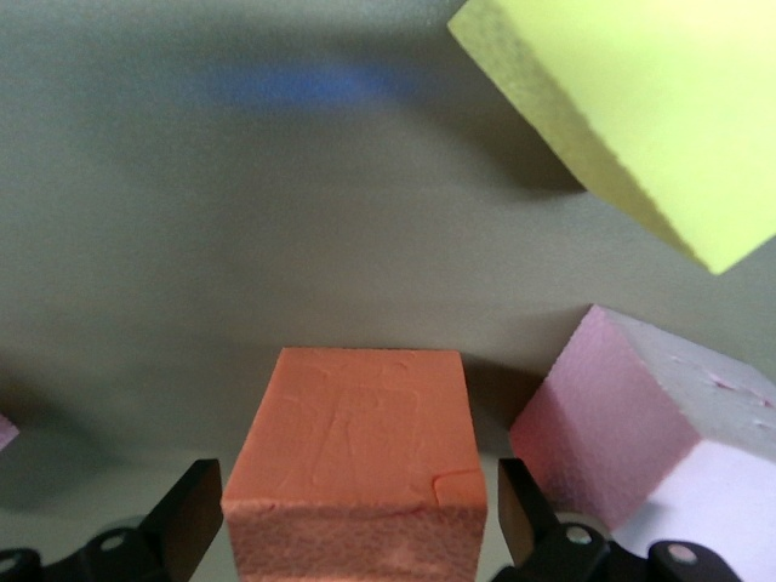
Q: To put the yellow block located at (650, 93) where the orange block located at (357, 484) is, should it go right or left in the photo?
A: left
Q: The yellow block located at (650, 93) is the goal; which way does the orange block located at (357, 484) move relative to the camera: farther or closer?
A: closer
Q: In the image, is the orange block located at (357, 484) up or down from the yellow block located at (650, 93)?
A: down
